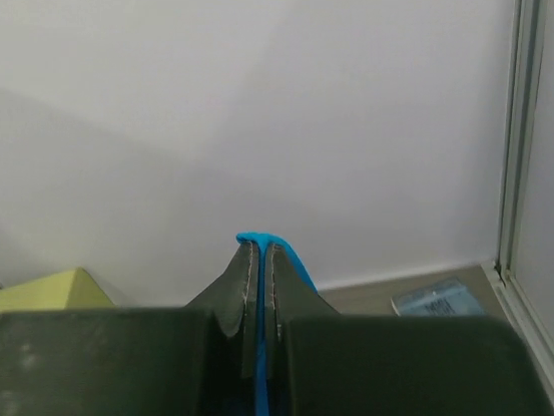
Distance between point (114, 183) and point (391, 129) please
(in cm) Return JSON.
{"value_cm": 53.4}
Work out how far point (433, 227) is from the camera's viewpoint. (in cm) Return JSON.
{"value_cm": 81.3}
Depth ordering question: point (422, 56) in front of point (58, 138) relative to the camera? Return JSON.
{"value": true}
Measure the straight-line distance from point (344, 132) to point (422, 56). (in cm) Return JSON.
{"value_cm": 17.0}
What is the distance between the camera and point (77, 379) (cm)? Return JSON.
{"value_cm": 3.1}
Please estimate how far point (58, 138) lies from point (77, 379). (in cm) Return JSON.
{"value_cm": 79.3}
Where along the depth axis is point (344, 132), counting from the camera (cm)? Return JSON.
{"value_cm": 68.5}
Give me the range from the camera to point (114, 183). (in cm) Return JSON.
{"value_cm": 77.0}
